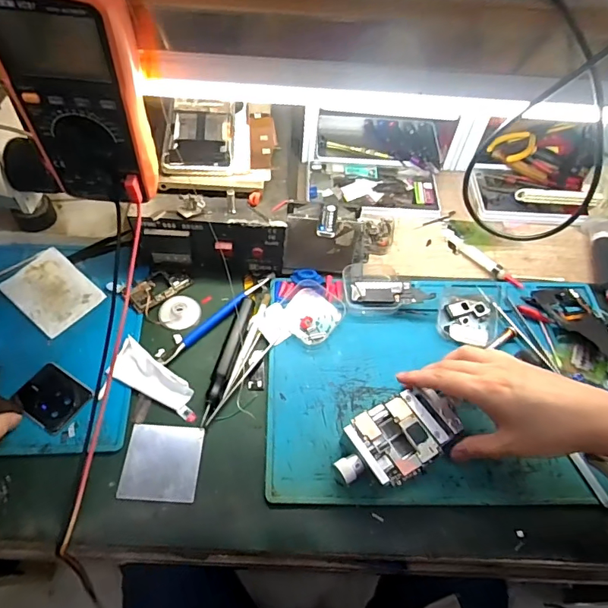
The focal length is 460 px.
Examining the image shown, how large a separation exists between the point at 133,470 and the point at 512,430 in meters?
0.325

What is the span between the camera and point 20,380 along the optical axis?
0.444m

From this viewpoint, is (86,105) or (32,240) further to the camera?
(32,240)

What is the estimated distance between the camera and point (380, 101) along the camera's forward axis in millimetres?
620

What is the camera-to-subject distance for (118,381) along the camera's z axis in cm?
45.1

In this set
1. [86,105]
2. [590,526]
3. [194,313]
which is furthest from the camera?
[194,313]

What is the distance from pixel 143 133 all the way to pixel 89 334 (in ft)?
0.751

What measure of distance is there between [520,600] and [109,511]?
1.099 metres

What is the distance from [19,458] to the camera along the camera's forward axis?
1.325 ft

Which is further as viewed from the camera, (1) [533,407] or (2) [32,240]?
(2) [32,240]

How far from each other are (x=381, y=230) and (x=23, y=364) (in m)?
0.430

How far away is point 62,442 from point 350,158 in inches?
19.98

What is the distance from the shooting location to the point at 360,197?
24.47 inches

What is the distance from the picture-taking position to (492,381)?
0.386 meters

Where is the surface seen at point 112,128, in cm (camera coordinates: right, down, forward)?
(-14.3, -13.0, 34.1)

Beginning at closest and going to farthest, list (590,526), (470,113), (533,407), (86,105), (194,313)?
(86,105) < (533,407) < (590,526) < (194,313) < (470,113)

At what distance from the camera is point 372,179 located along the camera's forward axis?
65.2 centimetres

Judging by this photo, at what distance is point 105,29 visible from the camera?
0.924 feet

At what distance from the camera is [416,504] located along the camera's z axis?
0.405 metres

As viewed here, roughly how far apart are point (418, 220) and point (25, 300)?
484 mm

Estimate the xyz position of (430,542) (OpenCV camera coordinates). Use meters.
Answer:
(0.106, 0.202, 0.393)

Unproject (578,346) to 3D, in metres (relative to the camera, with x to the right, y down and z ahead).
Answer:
(0.286, 0.045, 0.494)

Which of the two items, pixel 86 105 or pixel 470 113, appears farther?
pixel 470 113
